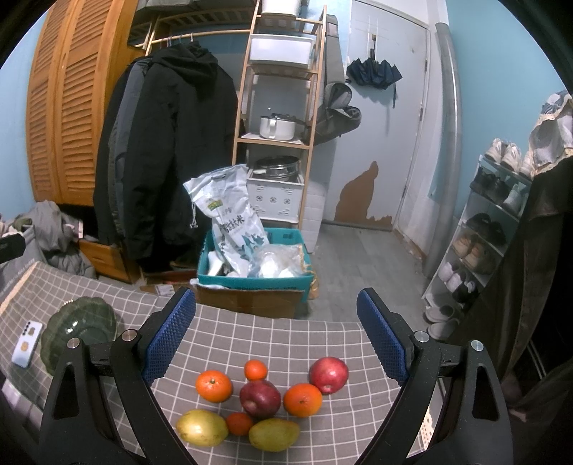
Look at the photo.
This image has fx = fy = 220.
So how far away from us is the spot at pixel (331, 367) in this picture?
Options: 55 cm | 11 cm | 32 cm | 19 cm
32 cm
The spot at pixel (140, 377) vs the spot at pixel (191, 63): is the first one nearer the camera?
Options: No | Yes
Yes
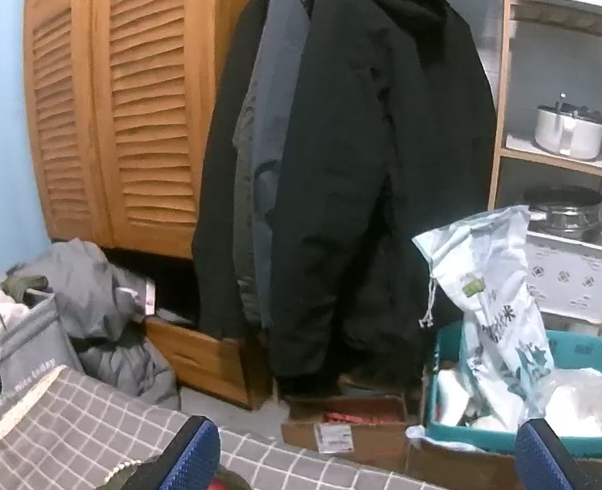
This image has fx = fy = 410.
So how far away from us is the spot at pixel (310, 104) in this picture?
Options: 61 cm | 32 cm | 114 cm | 17 cm
61 cm
The spot at pixel (54, 215) vs the spot at pixel (305, 415): is the first one nearer the camera?
Options: No | Yes
No
